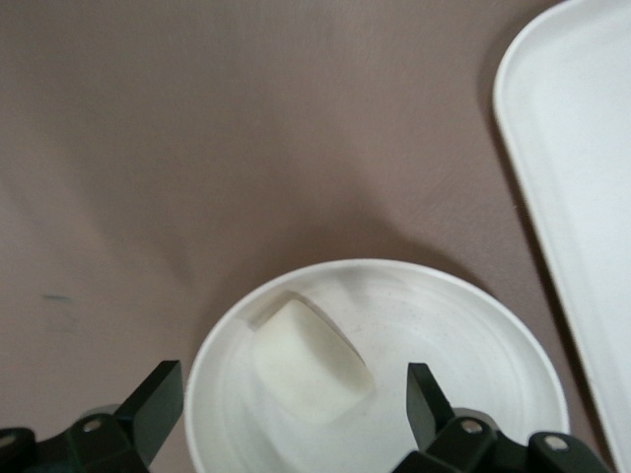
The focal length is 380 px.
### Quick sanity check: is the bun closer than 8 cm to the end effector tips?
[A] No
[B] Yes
B

